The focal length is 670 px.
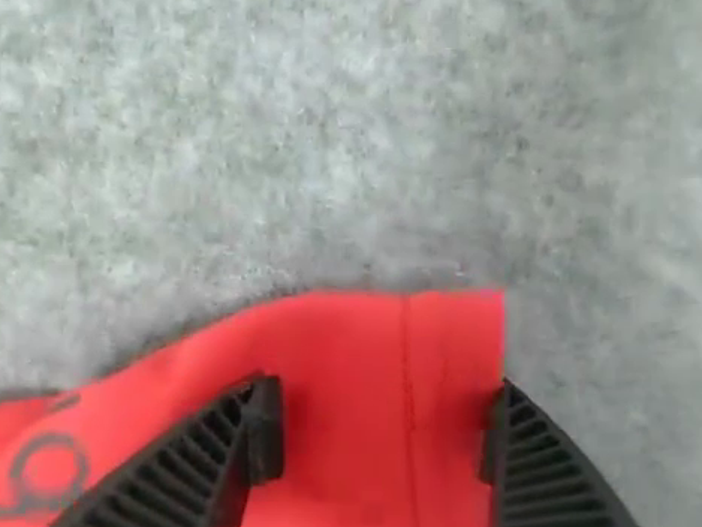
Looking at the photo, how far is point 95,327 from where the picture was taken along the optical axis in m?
0.128

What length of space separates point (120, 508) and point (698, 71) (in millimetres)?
137

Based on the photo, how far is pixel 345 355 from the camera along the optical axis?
0.412 ft

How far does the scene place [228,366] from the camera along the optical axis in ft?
0.410

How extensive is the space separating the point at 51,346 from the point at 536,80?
0.359 ft

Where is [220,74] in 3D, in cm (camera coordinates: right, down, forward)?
(-2.6, -3.7, 13.3)

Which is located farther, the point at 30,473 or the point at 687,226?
the point at 687,226

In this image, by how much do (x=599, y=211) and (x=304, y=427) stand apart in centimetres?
7.4

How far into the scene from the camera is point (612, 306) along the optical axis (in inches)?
5.50

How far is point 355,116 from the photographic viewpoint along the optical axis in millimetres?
136

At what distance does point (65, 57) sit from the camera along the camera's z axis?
0.429 ft

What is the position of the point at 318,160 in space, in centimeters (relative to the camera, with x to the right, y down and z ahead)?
(-0.7, -2.0, 13.4)

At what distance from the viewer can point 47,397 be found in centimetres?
12.5

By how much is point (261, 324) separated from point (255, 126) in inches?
1.54

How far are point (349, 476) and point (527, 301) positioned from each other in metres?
0.050

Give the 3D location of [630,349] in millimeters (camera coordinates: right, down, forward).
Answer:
(57, 18, 140)

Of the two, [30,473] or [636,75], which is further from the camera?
[636,75]

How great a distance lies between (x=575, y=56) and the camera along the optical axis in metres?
0.141

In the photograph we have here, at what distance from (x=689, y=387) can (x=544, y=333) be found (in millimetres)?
32

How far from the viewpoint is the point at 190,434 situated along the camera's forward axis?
109 millimetres
